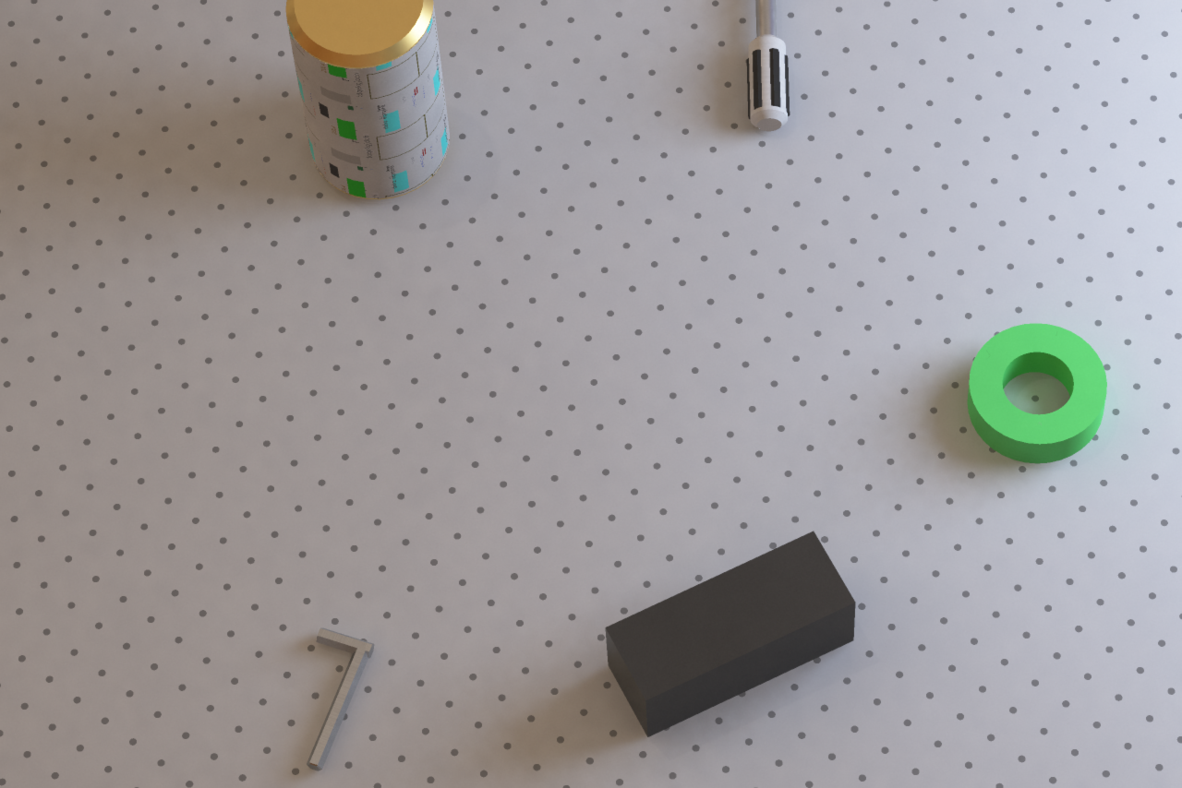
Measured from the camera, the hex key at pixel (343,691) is 6.0 feet away.
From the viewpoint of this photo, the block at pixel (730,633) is 5.9 feet away.
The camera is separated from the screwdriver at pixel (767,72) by 6.4 feet.
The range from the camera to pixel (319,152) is 6.4 feet.
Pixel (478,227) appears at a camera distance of 6.4 feet.
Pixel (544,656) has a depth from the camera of 6.0 feet.
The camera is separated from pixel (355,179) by 6.4 feet.
